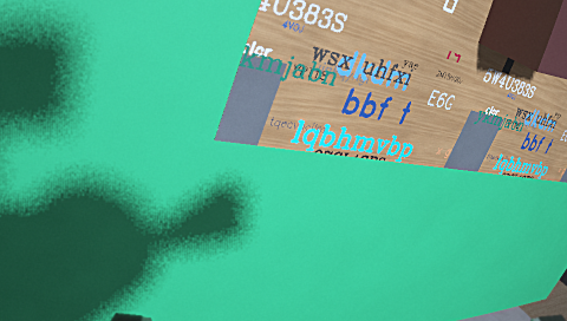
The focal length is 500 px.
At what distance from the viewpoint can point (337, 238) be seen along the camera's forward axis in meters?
0.326

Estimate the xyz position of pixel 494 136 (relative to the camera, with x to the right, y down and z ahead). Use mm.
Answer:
(158, -18, 352)

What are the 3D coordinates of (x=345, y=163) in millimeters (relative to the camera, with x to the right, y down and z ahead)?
(37, 2, 294)

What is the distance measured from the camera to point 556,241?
1.718 ft

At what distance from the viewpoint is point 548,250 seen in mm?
524

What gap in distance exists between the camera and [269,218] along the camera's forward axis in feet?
0.949

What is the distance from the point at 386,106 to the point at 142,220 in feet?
0.495

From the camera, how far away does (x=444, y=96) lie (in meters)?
0.304

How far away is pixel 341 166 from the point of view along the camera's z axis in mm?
294

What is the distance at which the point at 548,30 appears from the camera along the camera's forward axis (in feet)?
0.815

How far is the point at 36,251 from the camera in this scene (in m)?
0.229

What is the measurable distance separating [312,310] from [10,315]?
0.210 m
